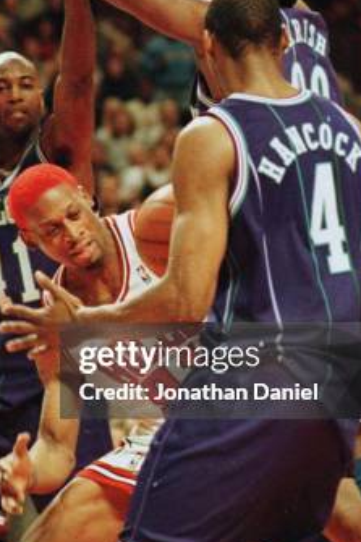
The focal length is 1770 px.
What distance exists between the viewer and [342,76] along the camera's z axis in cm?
1917

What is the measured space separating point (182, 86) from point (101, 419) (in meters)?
11.5

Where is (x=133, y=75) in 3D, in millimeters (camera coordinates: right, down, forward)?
(-449, -1874, 16905)

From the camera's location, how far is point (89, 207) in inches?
212

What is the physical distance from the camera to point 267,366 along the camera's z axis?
450 centimetres

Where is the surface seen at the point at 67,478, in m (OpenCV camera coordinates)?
(-0.37, 0.68, 5.81)

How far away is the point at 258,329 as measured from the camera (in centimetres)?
451

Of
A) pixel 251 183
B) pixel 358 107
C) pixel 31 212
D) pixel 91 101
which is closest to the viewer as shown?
pixel 251 183

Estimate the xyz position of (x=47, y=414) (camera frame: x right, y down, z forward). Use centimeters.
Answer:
(-40, 43, 533)

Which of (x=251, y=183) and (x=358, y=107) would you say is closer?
(x=251, y=183)

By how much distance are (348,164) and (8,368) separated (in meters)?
2.15

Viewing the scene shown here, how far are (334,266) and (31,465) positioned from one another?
42.4 inches

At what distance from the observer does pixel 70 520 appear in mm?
5396

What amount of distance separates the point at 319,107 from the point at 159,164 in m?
10.3

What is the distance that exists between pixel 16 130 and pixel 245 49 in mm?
2069

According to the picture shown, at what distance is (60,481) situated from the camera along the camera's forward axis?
5348 mm

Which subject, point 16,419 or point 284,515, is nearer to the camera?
point 284,515

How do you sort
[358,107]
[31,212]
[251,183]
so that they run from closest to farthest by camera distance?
[251,183] → [31,212] → [358,107]

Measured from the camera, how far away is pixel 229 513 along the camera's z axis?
4440 millimetres

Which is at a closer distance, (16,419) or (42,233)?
(42,233)

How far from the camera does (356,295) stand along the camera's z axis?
4.58m

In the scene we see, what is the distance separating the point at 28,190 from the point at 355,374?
3.83ft

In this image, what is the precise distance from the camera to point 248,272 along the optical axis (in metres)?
4.49
